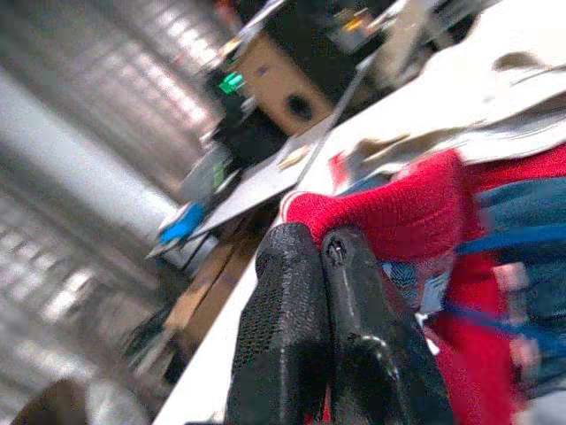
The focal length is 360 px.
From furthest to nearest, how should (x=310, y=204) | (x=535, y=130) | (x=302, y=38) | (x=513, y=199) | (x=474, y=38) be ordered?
(x=302, y=38)
(x=474, y=38)
(x=535, y=130)
(x=513, y=199)
(x=310, y=204)

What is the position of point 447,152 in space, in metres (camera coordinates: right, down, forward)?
(0.058, -0.021, 0.129)

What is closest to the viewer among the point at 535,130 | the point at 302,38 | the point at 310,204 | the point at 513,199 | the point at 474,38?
the point at 310,204

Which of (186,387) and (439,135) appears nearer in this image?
(439,135)

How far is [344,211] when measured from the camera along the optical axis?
9.5 cm

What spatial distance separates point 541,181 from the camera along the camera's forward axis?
0.794 ft

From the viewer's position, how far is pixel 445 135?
38.6cm

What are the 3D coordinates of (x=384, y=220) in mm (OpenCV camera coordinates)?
(28, 2, 101)

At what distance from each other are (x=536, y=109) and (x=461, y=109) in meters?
0.07

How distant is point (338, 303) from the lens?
6.5cm

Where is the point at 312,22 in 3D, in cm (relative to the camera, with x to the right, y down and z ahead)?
(7.2, -50.9, 96.0)

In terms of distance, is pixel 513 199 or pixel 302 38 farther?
pixel 302 38

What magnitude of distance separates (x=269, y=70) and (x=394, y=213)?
1001 mm

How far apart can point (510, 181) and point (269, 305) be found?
33.8 cm

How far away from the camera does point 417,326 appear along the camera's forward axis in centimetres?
6.3

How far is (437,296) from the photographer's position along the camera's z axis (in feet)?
0.52

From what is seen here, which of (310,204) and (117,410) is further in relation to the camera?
(117,410)

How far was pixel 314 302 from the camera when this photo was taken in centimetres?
6.5

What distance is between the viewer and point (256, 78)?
1.05 meters

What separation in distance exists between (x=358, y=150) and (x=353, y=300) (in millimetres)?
397

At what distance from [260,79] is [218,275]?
0.69 m

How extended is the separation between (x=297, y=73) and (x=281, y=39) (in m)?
0.10

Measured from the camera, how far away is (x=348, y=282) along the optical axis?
68 millimetres
